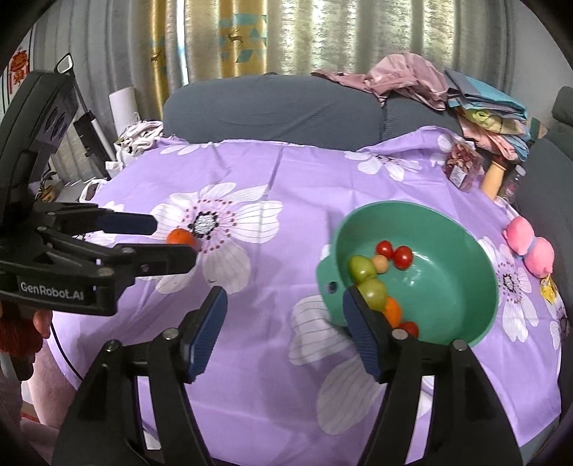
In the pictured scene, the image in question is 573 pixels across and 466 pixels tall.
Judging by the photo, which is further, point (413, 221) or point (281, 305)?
point (413, 221)

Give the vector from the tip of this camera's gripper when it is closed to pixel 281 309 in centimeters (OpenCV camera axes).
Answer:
(-0.8, 4.2, 9.3)

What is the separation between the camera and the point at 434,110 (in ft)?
1.578

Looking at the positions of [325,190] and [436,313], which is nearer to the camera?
[436,313]

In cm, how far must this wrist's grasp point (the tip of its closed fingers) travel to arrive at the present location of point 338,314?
5.5

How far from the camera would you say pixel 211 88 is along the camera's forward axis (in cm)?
59.6

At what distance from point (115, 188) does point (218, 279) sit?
1.418 feet

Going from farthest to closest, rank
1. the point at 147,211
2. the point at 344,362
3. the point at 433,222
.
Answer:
1. the point at 147,211
2. the point at 433,222
3. the point at 344,362

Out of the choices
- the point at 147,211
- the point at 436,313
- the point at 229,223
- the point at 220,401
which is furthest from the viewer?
the point at 147,211

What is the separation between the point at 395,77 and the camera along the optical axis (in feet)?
1.503

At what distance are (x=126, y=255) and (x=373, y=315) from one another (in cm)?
11.7

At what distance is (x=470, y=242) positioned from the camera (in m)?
0.210

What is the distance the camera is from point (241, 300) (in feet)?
0.796

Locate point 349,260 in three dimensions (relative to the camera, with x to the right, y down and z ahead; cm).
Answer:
(7.5, 3.1, 26.0)

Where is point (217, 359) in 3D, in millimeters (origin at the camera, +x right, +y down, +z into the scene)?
(-67, 120, 179)

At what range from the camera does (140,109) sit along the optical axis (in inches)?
35.88

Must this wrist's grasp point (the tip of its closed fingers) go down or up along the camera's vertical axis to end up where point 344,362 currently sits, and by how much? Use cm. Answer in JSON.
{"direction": "down", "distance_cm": 7.4}

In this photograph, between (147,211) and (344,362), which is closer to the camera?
(344,362)

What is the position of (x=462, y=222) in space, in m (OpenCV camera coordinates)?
(0.367, -0.026, 0.356)

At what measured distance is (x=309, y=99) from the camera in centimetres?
55.3

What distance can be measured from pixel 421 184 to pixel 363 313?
0.452 meters

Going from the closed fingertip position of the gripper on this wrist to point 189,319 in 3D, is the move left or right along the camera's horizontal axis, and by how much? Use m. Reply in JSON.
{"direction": "left", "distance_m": 0.044}

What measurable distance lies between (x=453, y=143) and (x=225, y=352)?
705 mm

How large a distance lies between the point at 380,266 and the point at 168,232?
313mm

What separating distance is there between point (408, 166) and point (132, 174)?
0.747 metres

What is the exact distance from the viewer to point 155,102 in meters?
0.928

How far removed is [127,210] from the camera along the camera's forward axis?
366 mm
